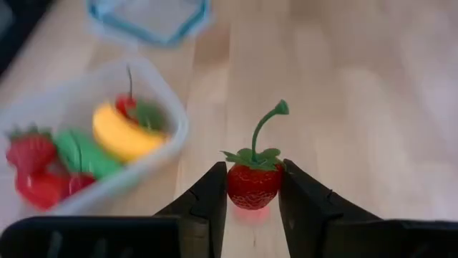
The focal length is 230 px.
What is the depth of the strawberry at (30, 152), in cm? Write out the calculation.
True size: about 3.8 cm
Endpoints: (26, 131), (35, 172)
Size in the image = sqrt((35 - 26)^2 + (172 - 131)^2) = 42 px
Distance from the camera = focal length * true size / size in the image = 230 * 3.8 / 42 = 20.8 cm
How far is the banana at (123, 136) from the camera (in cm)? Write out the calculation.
True size: about 3.4 cm
Endpoints: (114, 155), (132, 122)
Size in the image = sqrt((132 - 114)^2 + (155 - 122)^2) = 38 px
Distance from the camera = focal length * true size / size in the image = 230 * 3.4 / 38 = 20.6 cm
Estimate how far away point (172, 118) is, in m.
0.22
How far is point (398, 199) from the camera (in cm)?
21.5
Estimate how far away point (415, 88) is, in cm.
28.4
